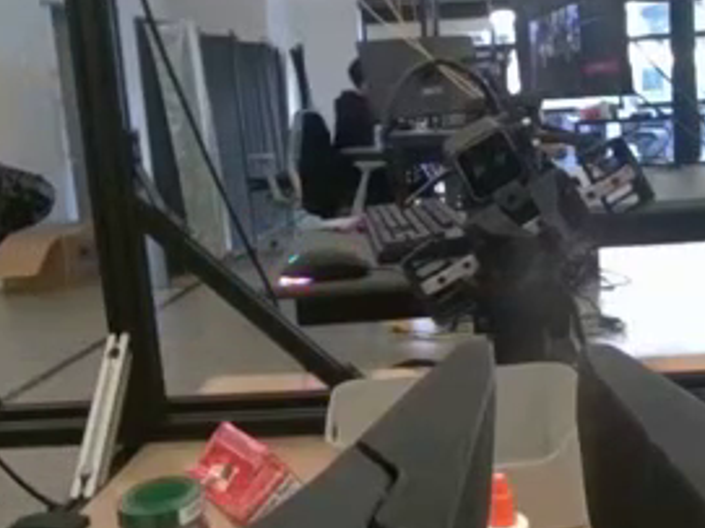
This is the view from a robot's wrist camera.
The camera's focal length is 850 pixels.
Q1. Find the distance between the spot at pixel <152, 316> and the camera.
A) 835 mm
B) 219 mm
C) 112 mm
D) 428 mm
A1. A

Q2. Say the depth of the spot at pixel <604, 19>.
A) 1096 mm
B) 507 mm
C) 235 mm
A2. A

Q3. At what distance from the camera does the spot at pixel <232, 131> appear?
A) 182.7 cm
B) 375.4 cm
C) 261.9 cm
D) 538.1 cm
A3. D

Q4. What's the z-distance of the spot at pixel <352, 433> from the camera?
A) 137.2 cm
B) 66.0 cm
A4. B

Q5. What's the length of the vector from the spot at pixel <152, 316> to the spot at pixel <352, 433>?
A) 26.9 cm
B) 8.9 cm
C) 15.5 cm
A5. A

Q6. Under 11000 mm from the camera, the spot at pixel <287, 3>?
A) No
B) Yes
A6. B

